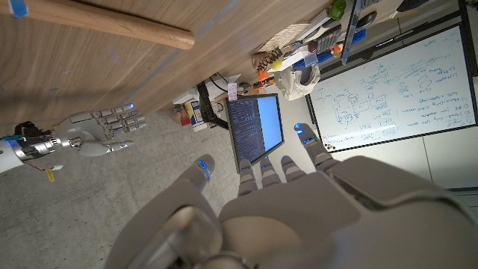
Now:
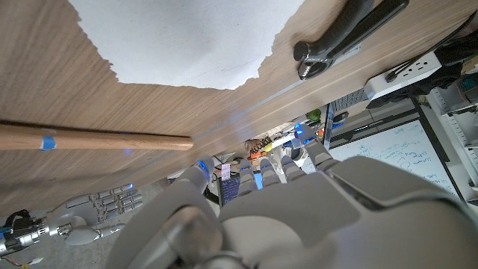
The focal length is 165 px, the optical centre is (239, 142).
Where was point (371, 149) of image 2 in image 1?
[391, 68]
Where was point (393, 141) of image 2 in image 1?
[418, 57]
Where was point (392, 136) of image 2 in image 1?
[419, 50]
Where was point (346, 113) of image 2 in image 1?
[373, 14]
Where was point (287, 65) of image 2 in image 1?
out of view
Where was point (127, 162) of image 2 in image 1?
[126, 71]
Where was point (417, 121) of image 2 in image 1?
[456, 28]
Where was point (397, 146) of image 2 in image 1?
[422, 62]
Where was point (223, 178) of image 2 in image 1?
[230, 99]
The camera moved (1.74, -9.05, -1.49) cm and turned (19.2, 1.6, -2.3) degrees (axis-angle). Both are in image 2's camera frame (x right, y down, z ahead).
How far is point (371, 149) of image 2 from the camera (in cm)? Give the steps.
Same point in image 1: (391, 68)
Lens distortion: small, but non-square pixels can throw off triangulation
Depth: about 163.9 cm
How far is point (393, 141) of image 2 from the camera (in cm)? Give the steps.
Same point in image 1: (418, 57)
Lens distortion: small, but non-square pixels can throw off triangulation
Depth: about 156.3 cm
